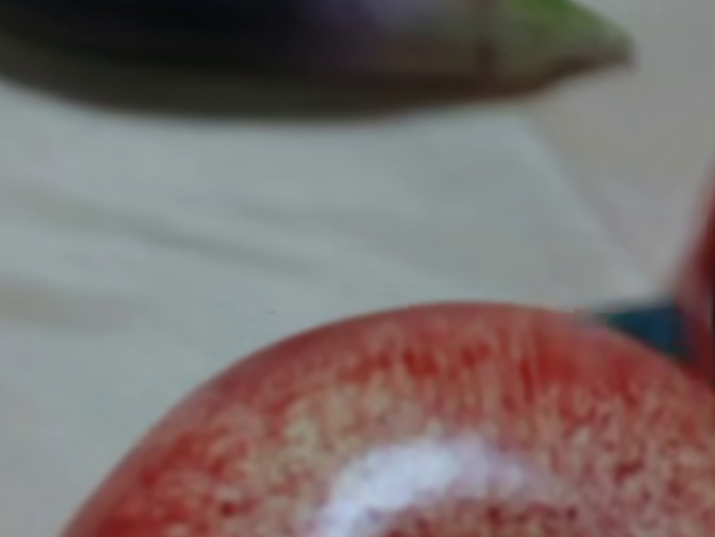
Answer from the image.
depth order point (496, 494) vs point (133, 173) - farther: point (133, 173)
point-to-point distance point (15, 272)–point (235, 206): 5 cm
depth to point (15, 272): 30 cm
point (56, 303) depth: 29 cm
viewer distance to point (133, 314): 29 cm
point (133, 314) ↔ point (154, 131) distance: 5 cm
